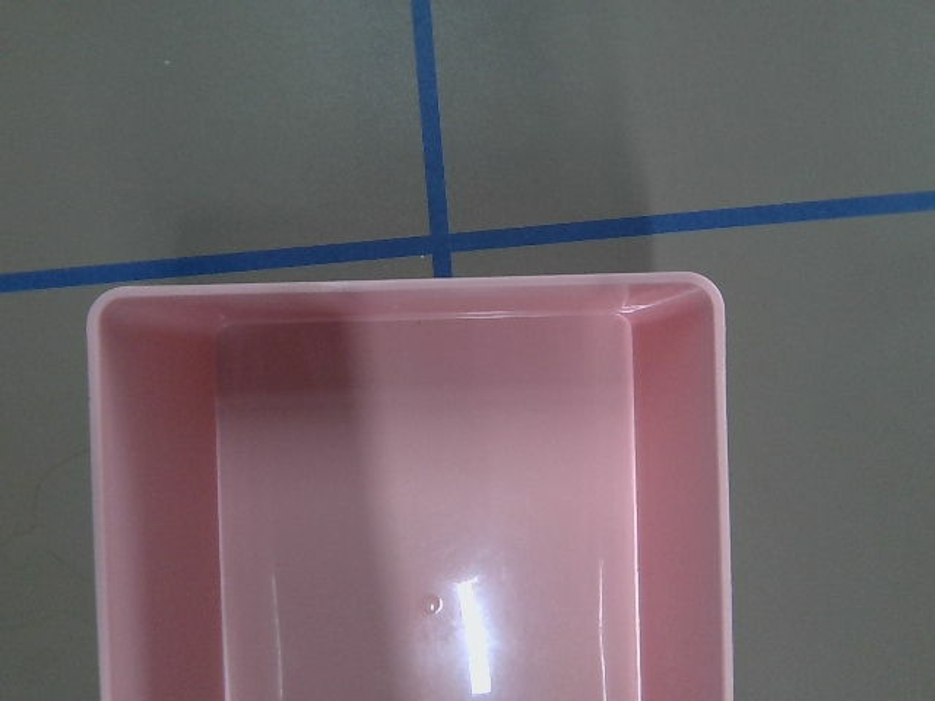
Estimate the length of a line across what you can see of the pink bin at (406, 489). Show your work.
True span ≈ 24.2 cm
Edge pixels: (95, 500), (726, 486)
Span in pixels = √((726 − 95)² + (500 − 486)²) = 631 px
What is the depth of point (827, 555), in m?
0.36
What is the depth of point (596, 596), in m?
0.35
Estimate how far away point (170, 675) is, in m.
0.31
